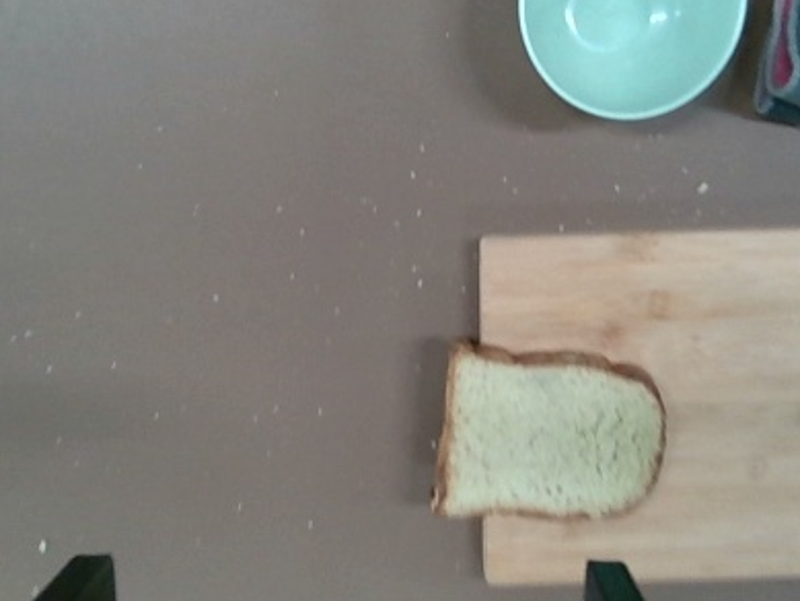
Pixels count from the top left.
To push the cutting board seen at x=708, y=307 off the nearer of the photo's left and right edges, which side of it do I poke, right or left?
left
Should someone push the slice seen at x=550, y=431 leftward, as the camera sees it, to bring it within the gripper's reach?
yes
